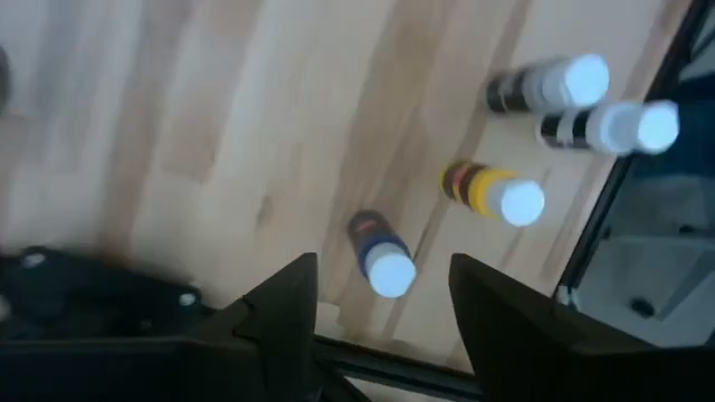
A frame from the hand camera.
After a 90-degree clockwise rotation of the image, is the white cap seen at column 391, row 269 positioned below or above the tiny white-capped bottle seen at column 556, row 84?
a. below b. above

b.

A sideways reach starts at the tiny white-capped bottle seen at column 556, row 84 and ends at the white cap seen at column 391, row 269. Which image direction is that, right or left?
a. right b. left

b.

